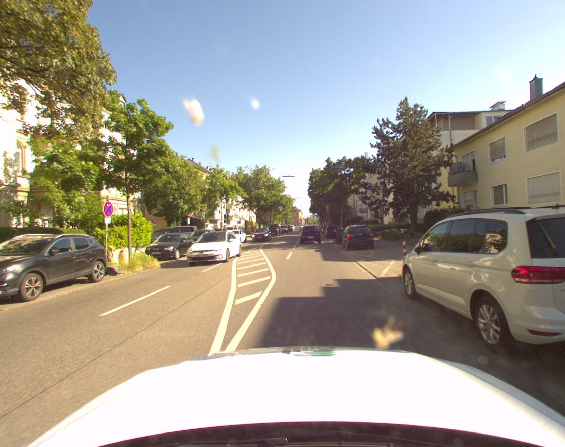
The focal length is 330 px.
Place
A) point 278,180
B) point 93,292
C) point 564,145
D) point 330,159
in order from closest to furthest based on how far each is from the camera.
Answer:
1. point 93,292
2. point 564,145
3. point 330,159
4. point 278,180

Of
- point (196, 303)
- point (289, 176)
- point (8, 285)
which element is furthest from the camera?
point (289, 176)

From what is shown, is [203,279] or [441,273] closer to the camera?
[441,273]

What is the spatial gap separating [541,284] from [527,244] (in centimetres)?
41

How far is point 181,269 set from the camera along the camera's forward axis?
13289 mm

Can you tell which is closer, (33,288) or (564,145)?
(33,288)

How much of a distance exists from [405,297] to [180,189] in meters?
34.7

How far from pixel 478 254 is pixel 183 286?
7.31 metres

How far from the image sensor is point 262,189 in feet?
177

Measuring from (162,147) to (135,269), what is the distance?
5008 mm

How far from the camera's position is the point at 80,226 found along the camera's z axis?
21181mm

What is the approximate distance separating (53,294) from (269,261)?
7.48m

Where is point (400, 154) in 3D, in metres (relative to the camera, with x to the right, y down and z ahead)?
(8.95, -5.15, 24.01)

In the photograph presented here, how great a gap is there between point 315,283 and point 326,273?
1.99 meters

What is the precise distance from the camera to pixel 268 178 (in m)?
54.8

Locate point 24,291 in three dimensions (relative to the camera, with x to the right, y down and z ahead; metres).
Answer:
(-6.20, 1.63, 8.36)

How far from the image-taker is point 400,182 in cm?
2703

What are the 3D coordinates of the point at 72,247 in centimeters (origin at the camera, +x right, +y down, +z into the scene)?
(-626, 71, 1029)

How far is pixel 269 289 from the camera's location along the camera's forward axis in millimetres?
7965

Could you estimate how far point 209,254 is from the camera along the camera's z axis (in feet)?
48.7

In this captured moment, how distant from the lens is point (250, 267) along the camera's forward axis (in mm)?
12326

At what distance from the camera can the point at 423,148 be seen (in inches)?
999
